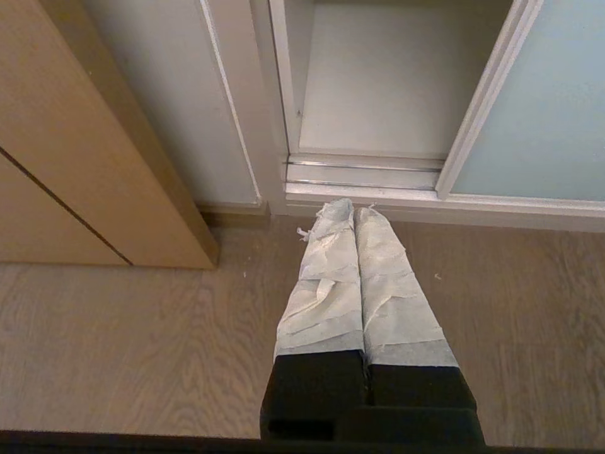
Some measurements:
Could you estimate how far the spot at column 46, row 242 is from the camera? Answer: 672 mm.
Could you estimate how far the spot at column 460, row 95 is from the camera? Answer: 841 mm.
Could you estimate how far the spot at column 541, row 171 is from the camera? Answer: 654 mm.
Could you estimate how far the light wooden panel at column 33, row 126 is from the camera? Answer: 405 mm.
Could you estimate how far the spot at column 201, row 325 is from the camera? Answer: 723 mm.
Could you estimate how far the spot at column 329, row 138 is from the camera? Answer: 805 mm.
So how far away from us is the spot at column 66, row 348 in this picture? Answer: 714 mm.
